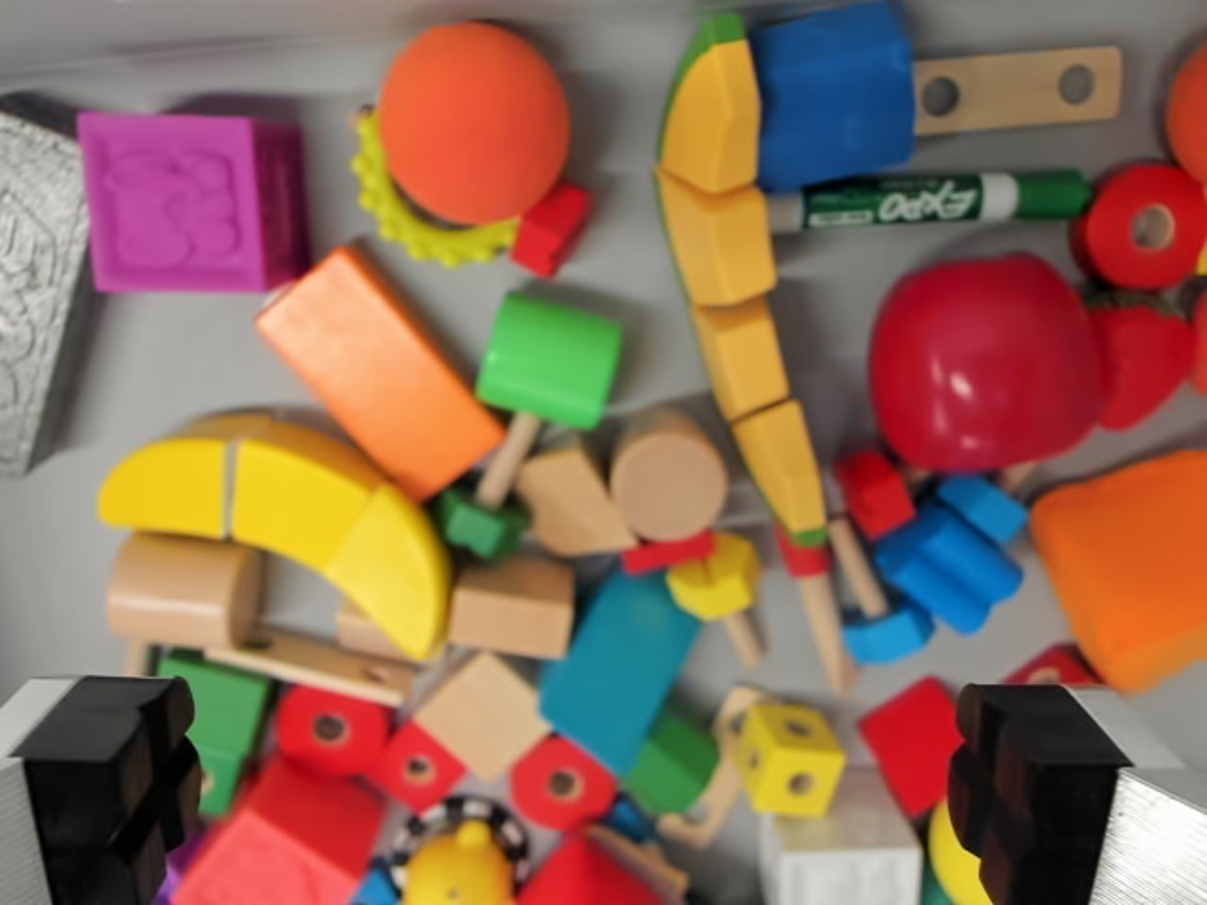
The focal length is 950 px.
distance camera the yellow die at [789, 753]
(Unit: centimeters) Looks like 38.8 centimeters.
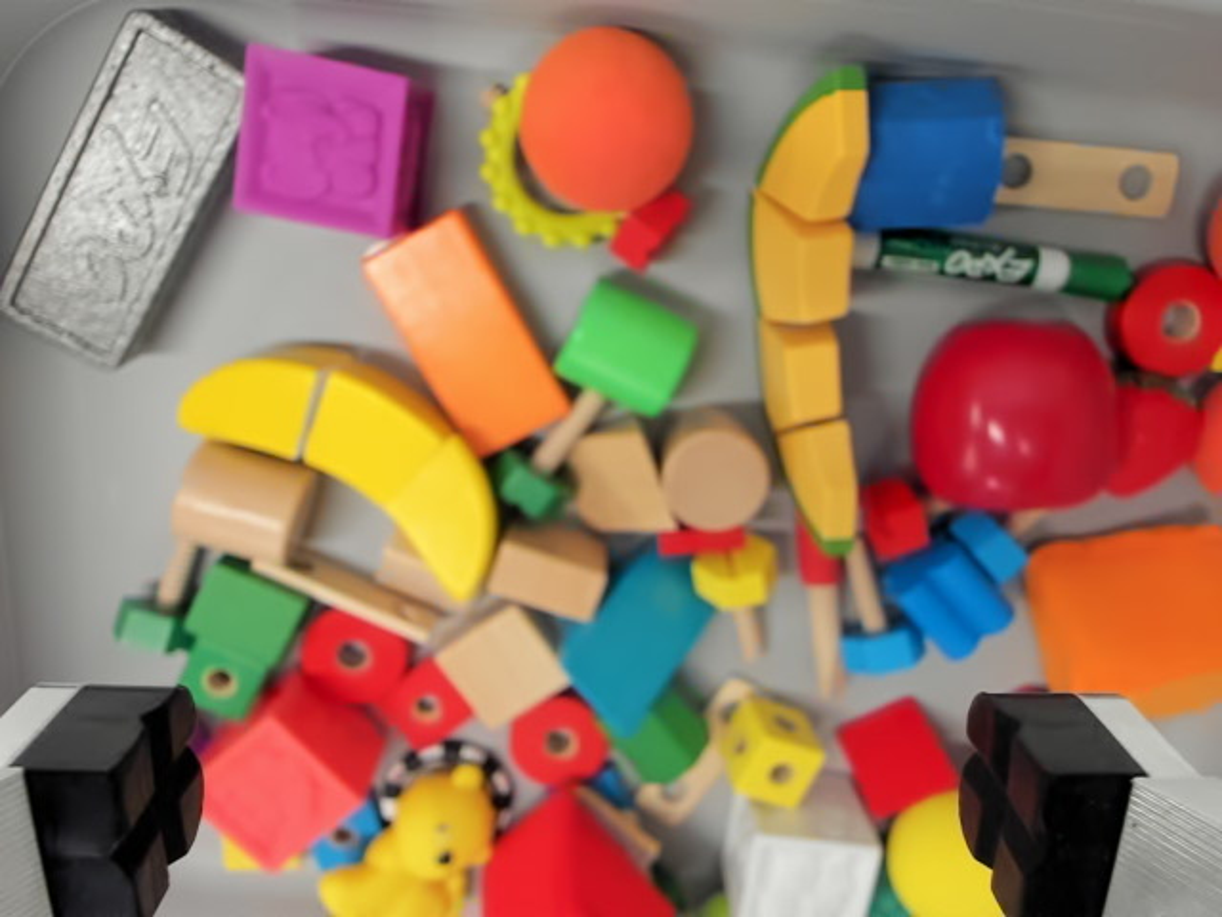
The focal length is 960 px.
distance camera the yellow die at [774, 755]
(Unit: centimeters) Looks like 42.5 centimeters.
